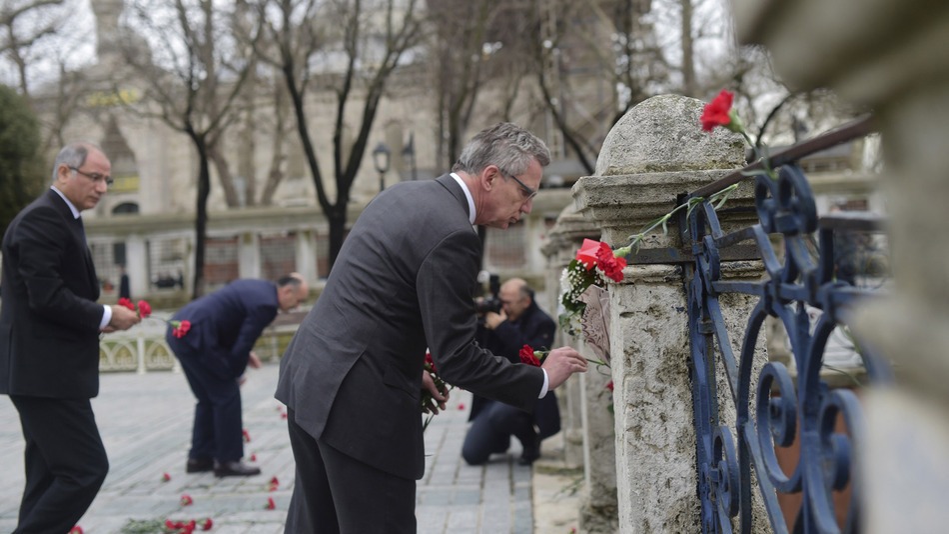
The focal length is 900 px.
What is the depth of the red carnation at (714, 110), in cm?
193.4
